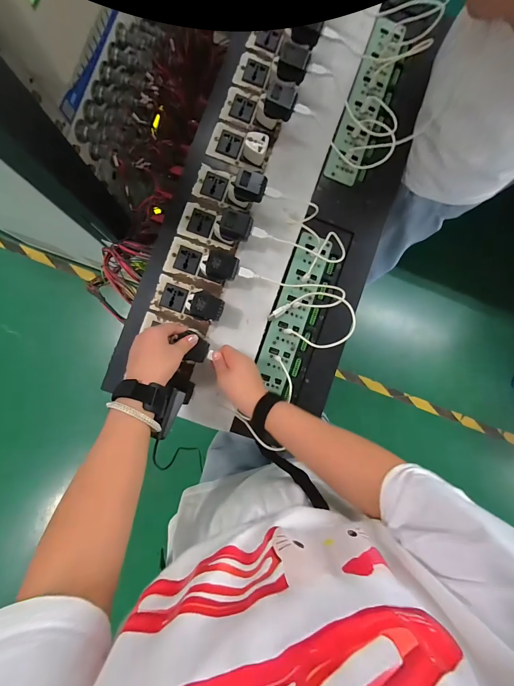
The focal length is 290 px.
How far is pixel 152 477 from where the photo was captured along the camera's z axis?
0.601m

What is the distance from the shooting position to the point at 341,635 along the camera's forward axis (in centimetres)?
16.7

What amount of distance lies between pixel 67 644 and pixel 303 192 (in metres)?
0.615

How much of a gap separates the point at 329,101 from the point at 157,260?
0.418 metres

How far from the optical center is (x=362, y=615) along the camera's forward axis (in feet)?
0.568

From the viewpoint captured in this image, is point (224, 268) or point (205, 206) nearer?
point (224, 268)

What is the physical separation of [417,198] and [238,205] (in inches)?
14.05

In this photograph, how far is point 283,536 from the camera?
26.0 cm

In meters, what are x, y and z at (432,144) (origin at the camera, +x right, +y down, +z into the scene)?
(0.295, -0.334, 0.490)

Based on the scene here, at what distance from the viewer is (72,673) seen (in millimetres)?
198

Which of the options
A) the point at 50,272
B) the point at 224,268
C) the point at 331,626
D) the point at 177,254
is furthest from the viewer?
the point at 50,272

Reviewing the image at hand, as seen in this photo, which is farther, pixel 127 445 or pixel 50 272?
pixel 50 272

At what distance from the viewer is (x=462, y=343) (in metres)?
1.430

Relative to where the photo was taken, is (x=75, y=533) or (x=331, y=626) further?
(x=75, y=533)

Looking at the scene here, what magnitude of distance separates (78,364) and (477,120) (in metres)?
1.456

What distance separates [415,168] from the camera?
0.539 meters

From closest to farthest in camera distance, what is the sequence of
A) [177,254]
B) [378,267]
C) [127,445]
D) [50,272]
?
[127,445]
[177,254]
[378,267]
[50,272]

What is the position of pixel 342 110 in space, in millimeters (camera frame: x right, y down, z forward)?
(153, -418, 523)

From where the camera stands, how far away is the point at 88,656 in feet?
0.696

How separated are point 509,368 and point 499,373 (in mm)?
46

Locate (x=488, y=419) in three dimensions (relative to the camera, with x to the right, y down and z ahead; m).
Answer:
(1.194, 0.397, 1.502)

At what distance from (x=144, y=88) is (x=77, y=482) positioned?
611mm

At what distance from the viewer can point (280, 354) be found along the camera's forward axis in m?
0.526
